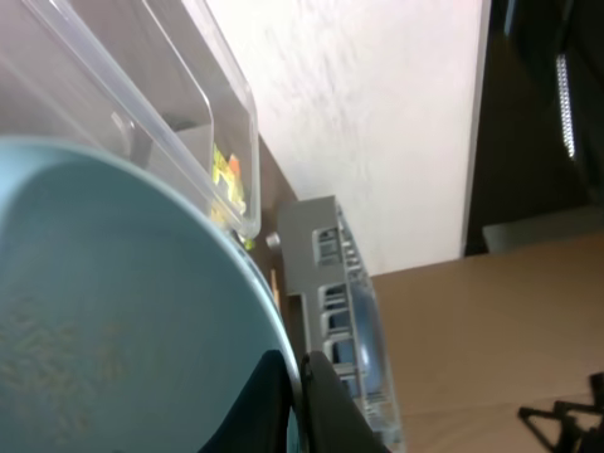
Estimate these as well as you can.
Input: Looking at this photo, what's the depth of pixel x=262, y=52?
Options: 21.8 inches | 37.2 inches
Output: 21.8 inches
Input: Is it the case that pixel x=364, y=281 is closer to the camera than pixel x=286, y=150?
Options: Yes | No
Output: No
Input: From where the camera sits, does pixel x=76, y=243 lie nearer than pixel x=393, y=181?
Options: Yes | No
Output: Yes
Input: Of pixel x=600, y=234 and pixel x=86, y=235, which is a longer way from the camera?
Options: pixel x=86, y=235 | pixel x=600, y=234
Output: pixel x=600, y=234
